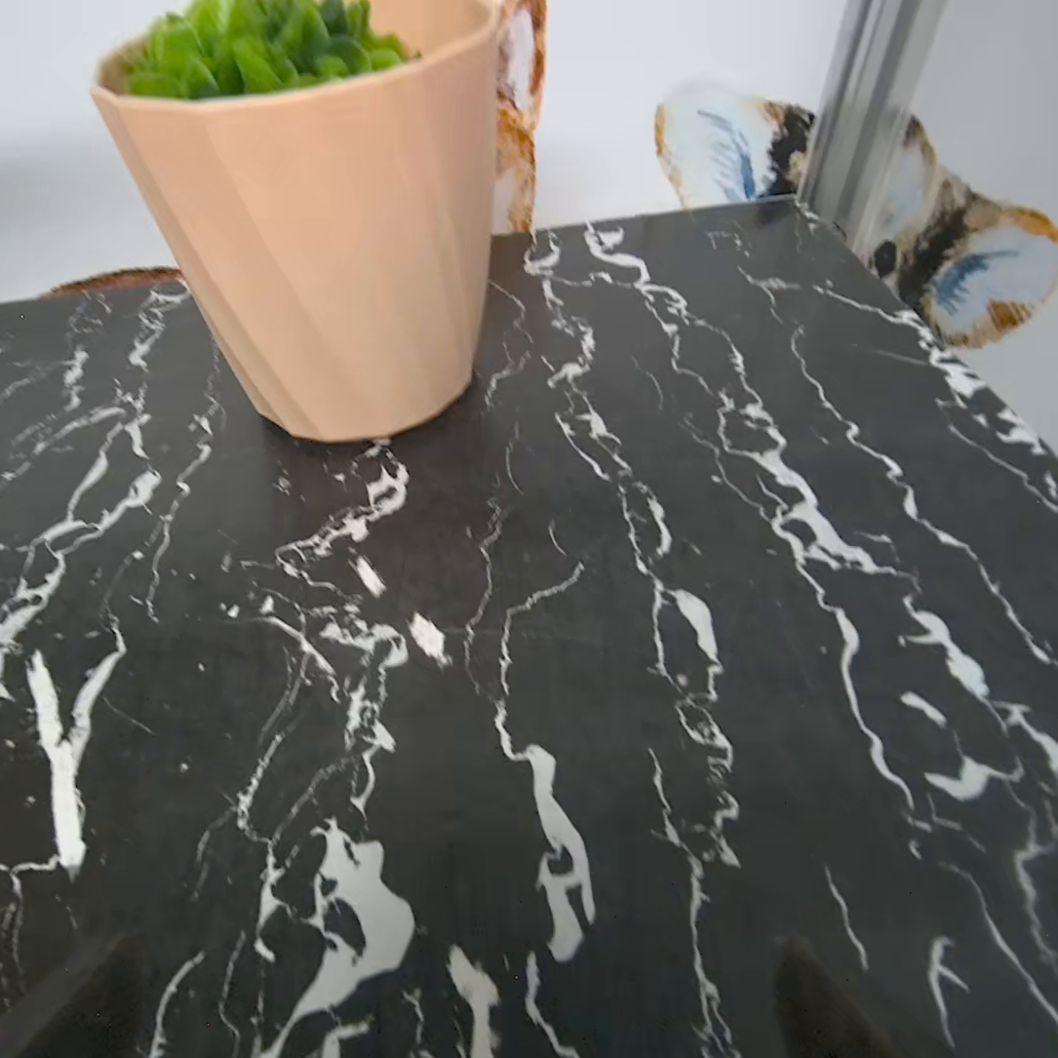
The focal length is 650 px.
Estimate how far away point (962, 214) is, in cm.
34.1
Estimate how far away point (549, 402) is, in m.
0.29
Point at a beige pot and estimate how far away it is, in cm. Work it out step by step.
Location: (321, 197)
Edges: (302, 91), (362, 437)
Apparent size = √((362 − 302)² + (437 − 91)²) = 351 px
Real size ≈ 11.4 cm
Depth = focal length × real size ÷ apparent size = 650 × 11.4 ÷ 351 = 21.1 cm
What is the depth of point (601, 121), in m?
0.39
